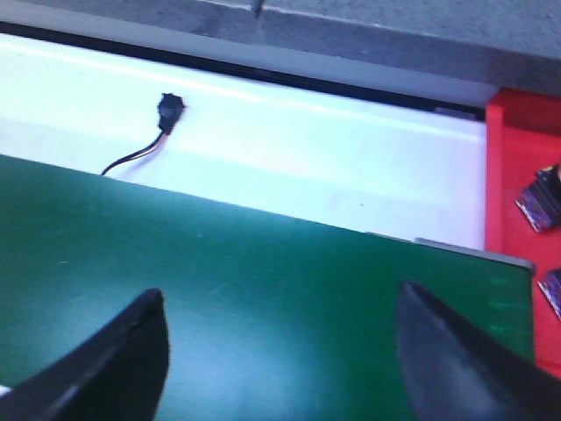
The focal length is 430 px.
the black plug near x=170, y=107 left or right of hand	Left.
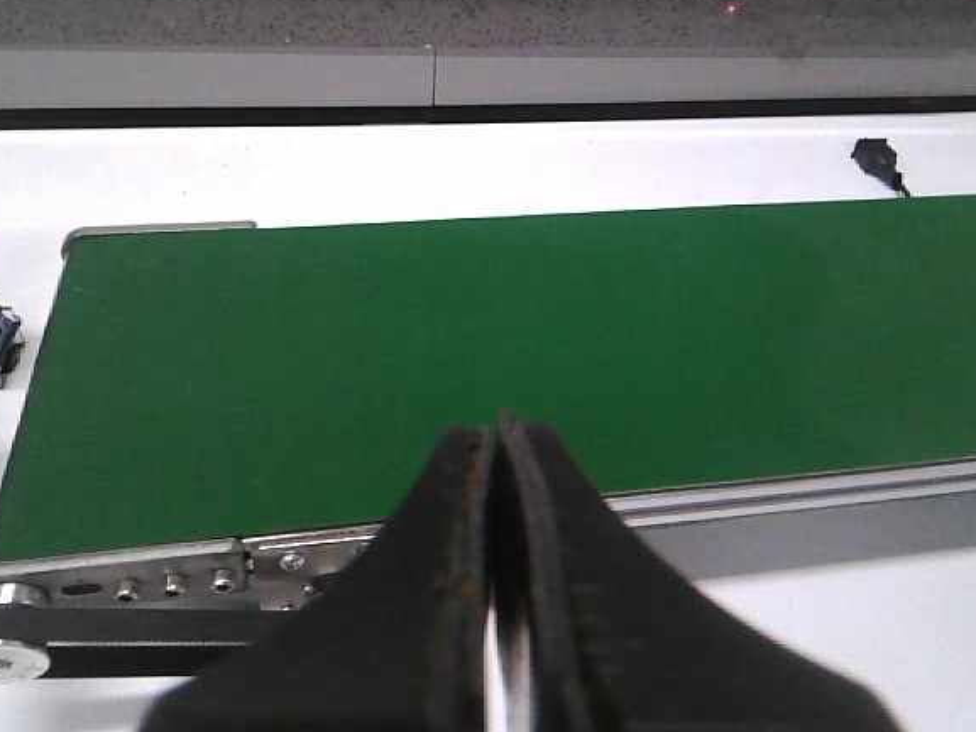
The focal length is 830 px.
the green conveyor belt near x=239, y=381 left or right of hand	Left.
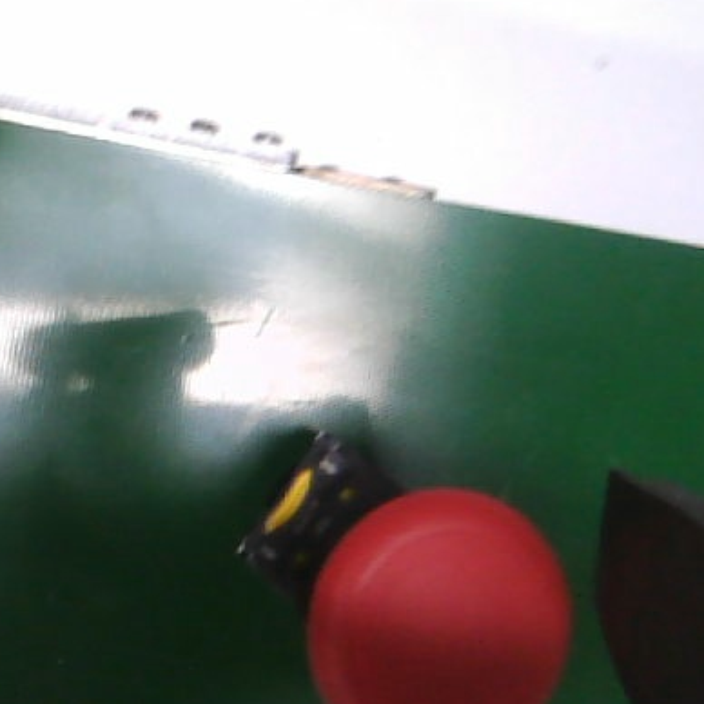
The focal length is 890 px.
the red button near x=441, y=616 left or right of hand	Right.
